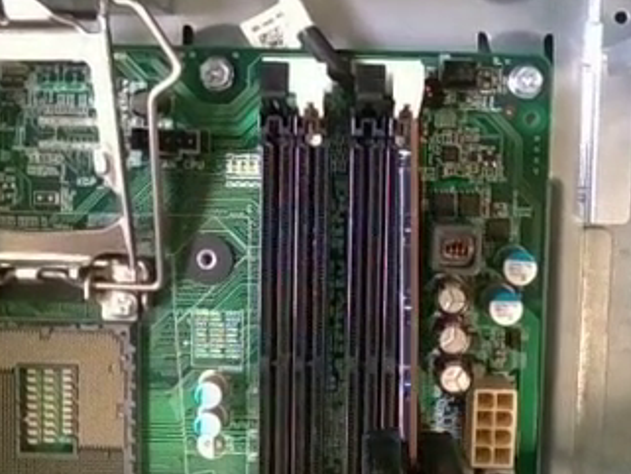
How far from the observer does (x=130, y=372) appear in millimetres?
187

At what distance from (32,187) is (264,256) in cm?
5.7

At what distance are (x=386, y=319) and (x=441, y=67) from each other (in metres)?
0.059

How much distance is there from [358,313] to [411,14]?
7.4 centimetres

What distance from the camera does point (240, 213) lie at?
0.606 feet

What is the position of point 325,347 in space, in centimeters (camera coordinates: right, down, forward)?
(0.2, 2.5, 18.2)

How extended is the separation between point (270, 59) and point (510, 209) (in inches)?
2.61

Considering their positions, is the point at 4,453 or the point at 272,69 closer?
the point at 272,69

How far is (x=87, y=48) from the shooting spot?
0.159m

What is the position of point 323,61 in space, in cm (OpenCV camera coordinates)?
(0.2, -3.9, 17.4)

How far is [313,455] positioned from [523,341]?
0.186 ft

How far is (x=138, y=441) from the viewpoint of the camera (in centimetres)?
19.1

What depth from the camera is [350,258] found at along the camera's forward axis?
0.578 feet

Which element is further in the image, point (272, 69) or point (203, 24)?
point (203, 24)

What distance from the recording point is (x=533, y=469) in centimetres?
18.9

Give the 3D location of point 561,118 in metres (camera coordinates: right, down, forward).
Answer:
(0.061, -0.029, 0.188)

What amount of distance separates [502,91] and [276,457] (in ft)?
0.331

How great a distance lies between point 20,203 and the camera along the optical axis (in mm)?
187

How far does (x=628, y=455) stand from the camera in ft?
0.664

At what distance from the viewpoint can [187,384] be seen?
18.9 centimetres
